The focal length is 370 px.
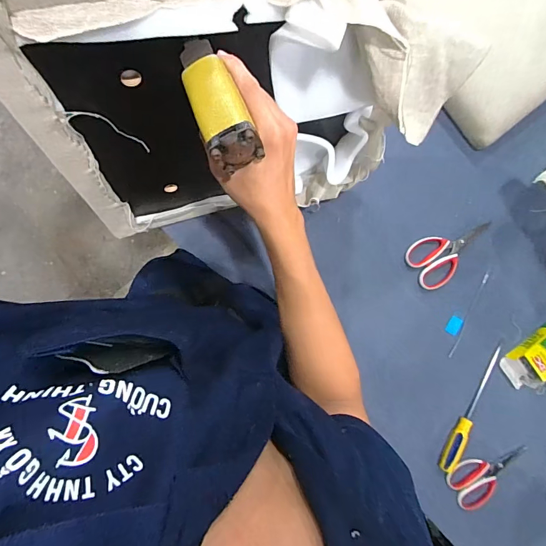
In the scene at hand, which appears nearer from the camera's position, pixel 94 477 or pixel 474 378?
pixel 94 477

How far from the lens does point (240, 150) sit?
0.312m

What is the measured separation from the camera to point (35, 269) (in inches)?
56.78

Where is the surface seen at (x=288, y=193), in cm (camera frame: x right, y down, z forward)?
(1.6, -8.1, 38.0)

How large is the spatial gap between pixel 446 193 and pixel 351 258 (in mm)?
234

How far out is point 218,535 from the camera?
172 mm

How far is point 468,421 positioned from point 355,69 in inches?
27.24

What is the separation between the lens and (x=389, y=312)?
752 millimetres

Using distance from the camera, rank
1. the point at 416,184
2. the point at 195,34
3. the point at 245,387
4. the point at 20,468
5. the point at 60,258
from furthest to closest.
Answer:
the point at 60,258 > the point at 416,184 > the point at 195,34 > the point at 245,387 > the point at 20,468

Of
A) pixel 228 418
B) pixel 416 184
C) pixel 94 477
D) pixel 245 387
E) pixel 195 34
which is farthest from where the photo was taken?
pixel 416 184

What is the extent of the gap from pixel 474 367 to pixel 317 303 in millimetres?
533

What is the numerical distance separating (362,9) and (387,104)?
0.096 meters

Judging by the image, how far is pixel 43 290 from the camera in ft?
4.716

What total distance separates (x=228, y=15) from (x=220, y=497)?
376 millimetres

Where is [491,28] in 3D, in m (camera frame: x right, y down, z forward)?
(0.392, -0.438, 0.663)

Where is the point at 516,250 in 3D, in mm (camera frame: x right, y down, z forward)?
(509, -48, 773)

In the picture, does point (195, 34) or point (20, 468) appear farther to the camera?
point (195, 34)

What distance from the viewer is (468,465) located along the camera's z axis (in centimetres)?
75.9

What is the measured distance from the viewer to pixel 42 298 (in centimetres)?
141.4

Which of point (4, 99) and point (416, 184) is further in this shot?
point (416, 184)

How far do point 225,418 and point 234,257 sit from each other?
0.528 metres

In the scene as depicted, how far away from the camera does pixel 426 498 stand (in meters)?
0.781

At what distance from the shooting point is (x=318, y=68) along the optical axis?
1.414 ft
